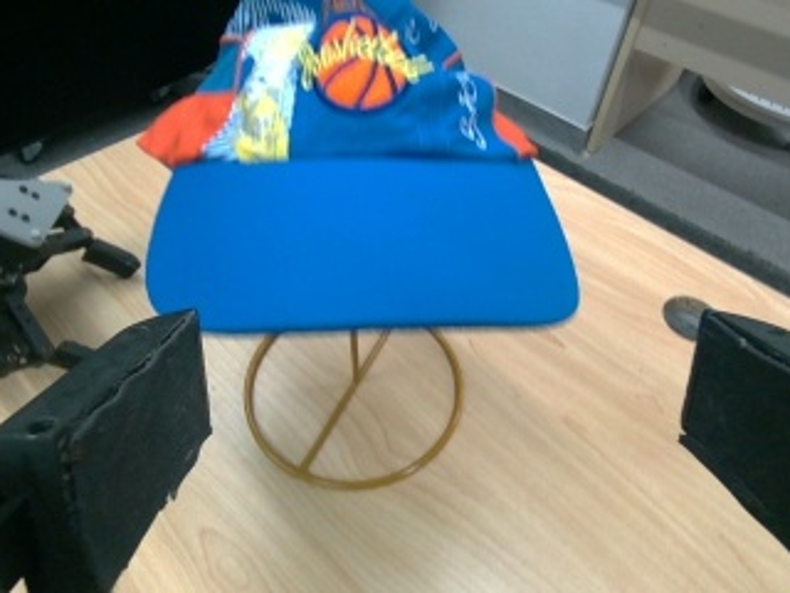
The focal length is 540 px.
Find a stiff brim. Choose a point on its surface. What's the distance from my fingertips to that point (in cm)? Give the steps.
Where the fingertips would meet: at (441, 327), depth ≈ 11.2 cm
Stiff brim: at (339, 243), depth ≈ 16.4 cm
Ahead = object depth − fingertip depth = 16.4 − 11.2 = 5.2 cm
Right of the fingertips ≈ -2.7 cm
Down from the fingertips ≈ -2.3 cm
Straight-line distance = √(ahead² + right² + down²) = √(5.2² + (-2.7)² + (-2.3)²) = 6.3 cm
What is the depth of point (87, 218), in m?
0.50
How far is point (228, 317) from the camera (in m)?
0.15
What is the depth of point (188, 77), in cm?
172.5
